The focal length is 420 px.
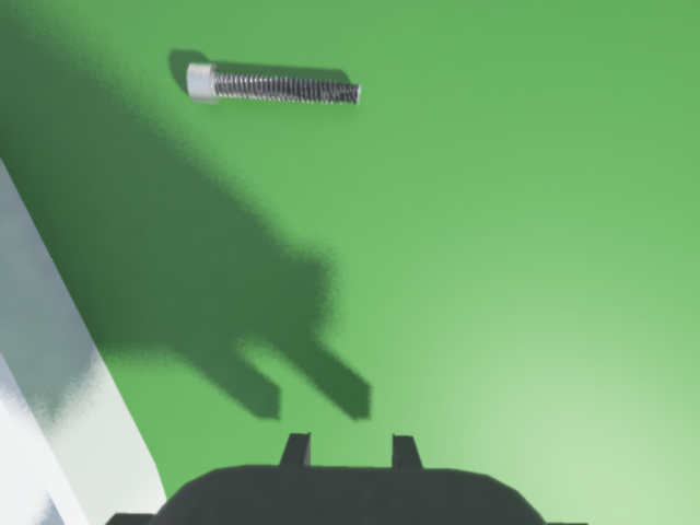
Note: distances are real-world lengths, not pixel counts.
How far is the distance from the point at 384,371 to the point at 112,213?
0.109m

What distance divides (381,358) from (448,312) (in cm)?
2.9

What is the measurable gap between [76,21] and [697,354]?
24.4 centimetres

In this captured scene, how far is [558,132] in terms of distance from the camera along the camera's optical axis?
144mm

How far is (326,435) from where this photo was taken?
14.8 cm

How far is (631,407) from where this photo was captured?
0.487ft

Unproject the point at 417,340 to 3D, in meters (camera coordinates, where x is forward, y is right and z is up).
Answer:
(0.147, 0.024, -0.027)

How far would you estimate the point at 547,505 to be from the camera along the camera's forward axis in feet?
0.492

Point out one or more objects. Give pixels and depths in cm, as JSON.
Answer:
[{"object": "bolt", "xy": [260, 88], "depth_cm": 13.4}]

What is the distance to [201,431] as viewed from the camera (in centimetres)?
14.8

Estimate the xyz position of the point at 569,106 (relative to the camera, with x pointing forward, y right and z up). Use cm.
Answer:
(14.3, 7.5, 5.4)

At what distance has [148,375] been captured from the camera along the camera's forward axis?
147 mm

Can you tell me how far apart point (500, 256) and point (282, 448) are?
0.102 m

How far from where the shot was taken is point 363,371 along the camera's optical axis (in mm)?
147

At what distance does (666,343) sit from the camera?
0.147 metres
